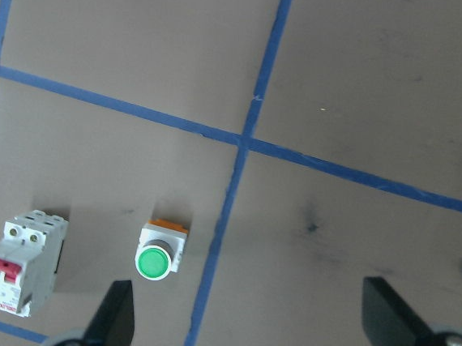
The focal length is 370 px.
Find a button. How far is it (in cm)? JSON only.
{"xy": [160, 253], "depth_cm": 28.5}
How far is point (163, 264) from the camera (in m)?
0.29
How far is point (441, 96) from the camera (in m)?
0.32
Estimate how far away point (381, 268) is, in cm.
33.7
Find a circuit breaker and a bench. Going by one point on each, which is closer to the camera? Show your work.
Circuit breaker: pixel (16, 262), depth: about 28.2 cm
Bench: pixel (343, 53), depth: about 32.1 cm
Compare the depths: 28.2 < 32.1
Closer to the camera: circuit breaker
